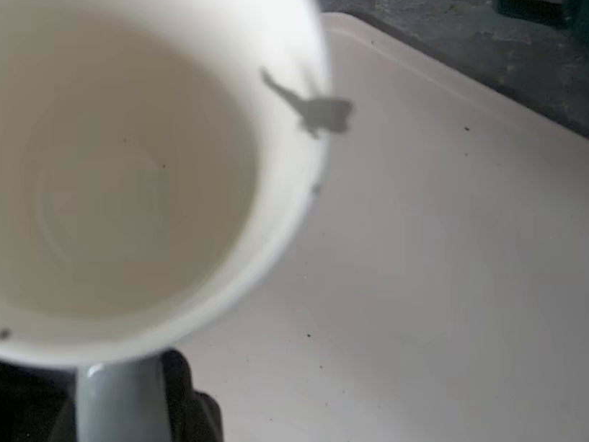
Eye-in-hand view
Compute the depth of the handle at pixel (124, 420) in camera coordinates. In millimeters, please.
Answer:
77 mm
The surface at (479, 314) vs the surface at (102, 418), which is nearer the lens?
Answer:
the surface at (102, 418)
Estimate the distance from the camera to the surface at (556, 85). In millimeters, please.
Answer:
345 mm
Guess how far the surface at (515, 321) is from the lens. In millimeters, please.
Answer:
323 mm
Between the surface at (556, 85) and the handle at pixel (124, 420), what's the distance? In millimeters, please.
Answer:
337 mm
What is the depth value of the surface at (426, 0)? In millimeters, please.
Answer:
371 mm
